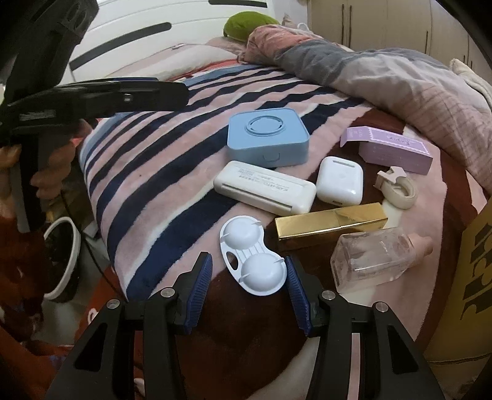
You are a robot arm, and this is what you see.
the white flat case at column 264, row 187 long side:
82 millimetres
the striped blanket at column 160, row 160 depth from viewpoint:
208 millimetres
nearer item, the gold box at column 331, row 220 vs the blue square box at column 267, row 138:
the gold box
